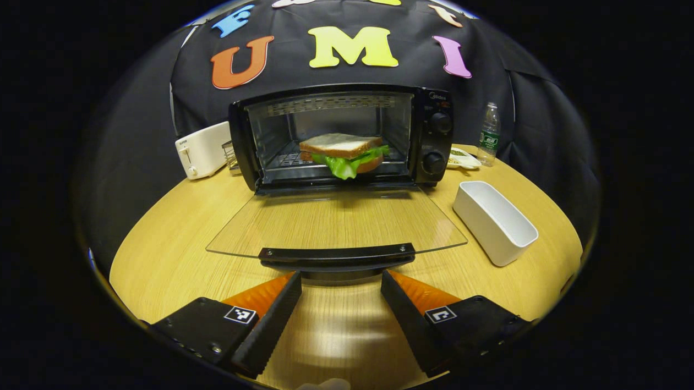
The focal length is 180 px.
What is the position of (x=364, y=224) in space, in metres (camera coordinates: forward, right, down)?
(0.218, 0.022, 0.042)

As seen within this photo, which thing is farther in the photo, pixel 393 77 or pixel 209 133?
pixel 393 77

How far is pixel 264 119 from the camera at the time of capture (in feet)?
0.842

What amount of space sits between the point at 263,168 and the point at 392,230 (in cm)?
23.0

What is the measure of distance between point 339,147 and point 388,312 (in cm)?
22.6

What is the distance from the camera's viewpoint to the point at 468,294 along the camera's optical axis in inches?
4.47

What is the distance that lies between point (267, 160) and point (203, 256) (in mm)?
208

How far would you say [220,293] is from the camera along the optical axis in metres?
0.121

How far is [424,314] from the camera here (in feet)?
0.226

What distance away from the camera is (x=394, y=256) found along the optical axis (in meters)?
0.131

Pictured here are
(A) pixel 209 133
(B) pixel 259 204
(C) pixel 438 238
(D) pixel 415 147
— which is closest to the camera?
(C) pixel 438 238

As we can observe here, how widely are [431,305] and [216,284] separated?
20.8cm

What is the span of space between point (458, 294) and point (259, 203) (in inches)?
12.25

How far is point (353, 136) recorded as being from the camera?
0.278 metres

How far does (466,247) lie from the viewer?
6.53 inches

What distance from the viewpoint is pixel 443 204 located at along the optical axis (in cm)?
24.0

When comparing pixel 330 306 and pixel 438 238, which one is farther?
pixel 438 238

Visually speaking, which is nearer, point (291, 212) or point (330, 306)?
point (330, 306)

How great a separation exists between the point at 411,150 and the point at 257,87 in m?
0.614

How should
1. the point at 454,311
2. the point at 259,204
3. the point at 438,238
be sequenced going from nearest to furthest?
the point at 454,311
the point at 438,238
the point at 259,204

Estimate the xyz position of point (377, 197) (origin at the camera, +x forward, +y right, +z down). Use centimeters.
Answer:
(26.7, 4.7, 0.5)

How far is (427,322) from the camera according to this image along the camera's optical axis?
0.191ft

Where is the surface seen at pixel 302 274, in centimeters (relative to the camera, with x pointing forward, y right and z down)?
(13.7, -3.9, 8.0)
